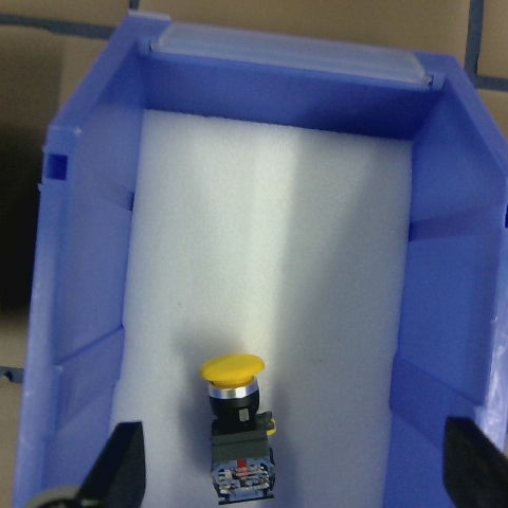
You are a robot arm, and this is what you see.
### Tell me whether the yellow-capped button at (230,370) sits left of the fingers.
yes

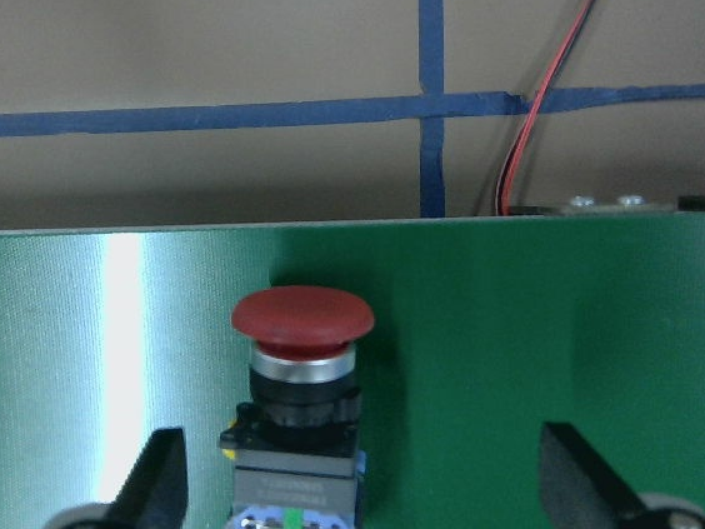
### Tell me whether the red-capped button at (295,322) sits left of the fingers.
yes

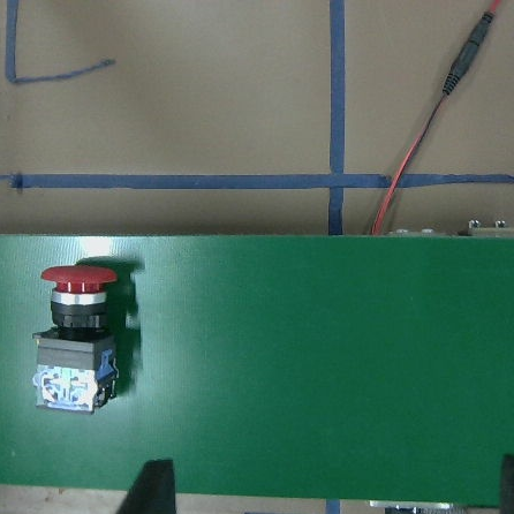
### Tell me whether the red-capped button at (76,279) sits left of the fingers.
yes

